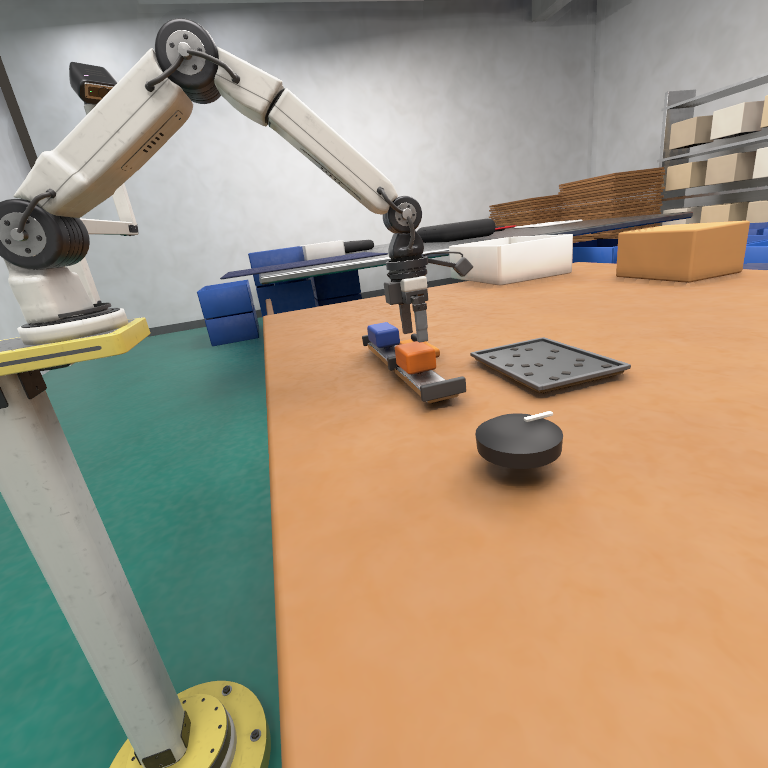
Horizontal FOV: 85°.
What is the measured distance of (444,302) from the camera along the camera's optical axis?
5.085 ft

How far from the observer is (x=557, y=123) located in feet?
24.873

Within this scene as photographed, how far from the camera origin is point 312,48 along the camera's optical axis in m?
6.247

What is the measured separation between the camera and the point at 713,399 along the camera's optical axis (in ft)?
1.897

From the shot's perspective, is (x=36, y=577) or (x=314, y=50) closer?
(x=36, y=577)

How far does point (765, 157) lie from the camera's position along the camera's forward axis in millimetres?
4530

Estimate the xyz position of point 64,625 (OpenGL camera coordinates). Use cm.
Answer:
(-107.9, -81.6, -141.8)

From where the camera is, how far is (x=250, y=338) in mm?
5476

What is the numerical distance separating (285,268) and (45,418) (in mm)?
2960

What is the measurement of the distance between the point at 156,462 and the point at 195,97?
2.356m

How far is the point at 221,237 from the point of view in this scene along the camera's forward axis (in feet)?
21.856

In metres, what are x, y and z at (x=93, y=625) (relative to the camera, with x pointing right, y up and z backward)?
(-0.514, -0.427, -0.743)

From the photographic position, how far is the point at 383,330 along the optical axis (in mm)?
920

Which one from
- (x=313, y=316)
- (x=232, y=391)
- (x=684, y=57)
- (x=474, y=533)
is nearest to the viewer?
(x=474, y=533)

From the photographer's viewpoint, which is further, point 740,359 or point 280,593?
point 740,359

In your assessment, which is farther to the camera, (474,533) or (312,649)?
(474,533)

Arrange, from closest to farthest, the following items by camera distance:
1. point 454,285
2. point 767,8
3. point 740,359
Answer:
point 740,359, point 454,285, point 767,8

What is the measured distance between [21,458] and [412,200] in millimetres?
708

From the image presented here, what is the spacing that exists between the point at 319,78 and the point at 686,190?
582.0cm

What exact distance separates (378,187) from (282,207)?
6.856 metres

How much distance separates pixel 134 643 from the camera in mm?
790

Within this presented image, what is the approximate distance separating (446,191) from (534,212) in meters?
1.594

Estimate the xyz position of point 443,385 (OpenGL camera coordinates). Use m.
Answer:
(0.092, -0.002, -0.652)
